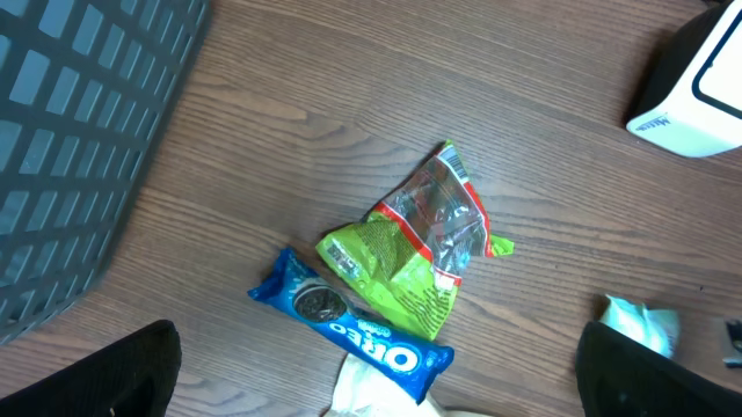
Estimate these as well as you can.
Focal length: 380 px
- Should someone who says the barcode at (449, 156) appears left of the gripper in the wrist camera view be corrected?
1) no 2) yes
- 2)
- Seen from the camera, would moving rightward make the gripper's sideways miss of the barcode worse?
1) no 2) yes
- 1)
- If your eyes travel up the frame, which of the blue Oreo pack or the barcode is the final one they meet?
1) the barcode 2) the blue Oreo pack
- 1)
